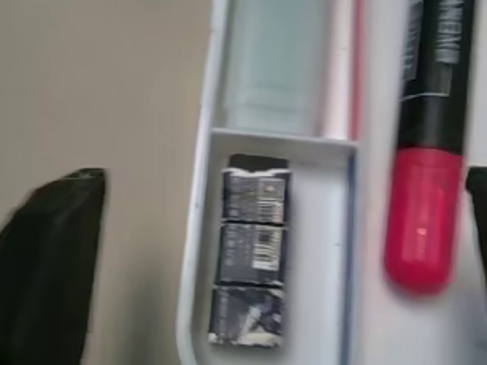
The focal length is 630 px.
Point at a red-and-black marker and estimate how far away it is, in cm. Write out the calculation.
Location: (441, 19)
Endpoints: (403, 71), (469, 78)
Size in the image = √((469 - 403)² + (78 - 71)²) = 66 px
Physical size ≈ 1.6 cm
Depth = focal length × physical size / size in the image = 630 × 1.6 / 66 = 15.3 cm
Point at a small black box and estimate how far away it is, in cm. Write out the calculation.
Location: (243, 313)
Endpoints: (211, 313), (281, 319)
Size in the image = √((281 - 211)² + (319 - 313)²) = 70 px
Physical size ≈ 1.5 cm
Depth = focal length × physical size / size in the image = 630 × 1.5 / 70 = 13.5 cm
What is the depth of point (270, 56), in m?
0.167
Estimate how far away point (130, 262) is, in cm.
15.5
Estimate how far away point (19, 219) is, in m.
0.096
